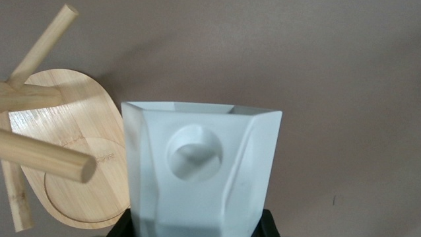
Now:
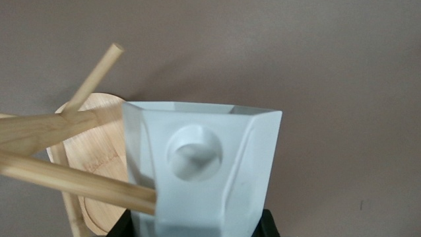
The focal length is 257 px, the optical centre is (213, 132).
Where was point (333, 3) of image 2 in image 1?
out of view
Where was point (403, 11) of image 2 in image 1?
[385, 9]
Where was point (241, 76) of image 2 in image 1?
[219, 63]
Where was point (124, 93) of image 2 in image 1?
[93, 71]
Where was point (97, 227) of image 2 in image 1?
[57, 211]
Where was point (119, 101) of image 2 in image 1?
[87, 80]
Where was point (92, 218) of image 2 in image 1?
[52, 202]
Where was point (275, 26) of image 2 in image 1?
[256, 13]
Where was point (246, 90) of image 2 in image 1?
[223, 77]
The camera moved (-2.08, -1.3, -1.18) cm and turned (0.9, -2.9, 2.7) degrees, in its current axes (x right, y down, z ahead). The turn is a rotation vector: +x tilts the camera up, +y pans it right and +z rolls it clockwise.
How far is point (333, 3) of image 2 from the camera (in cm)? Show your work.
In image 1: out of view, so can't triangulate
Depth by eye ≈ 42.9 cm
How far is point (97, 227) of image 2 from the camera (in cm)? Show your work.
In image 1: (57, 211)
Lens distortion: small
Corrected for the turn = (57, 211) rotated by (-0.9, 2.9, -2.7) degrees = (77, 220)
Shift in x = 77 - 97 = -20 px
Pixels from centre = 77 - 213 = -136 px
Depth = (focal length * move right - pixels from centre * move ahead) / shift = (257 * (-2.08) - (-136) * (-1.18)) / (-20) = (-534.56 - 160.48) / (-20) = -695.04 / (-20) = 34.8 cm
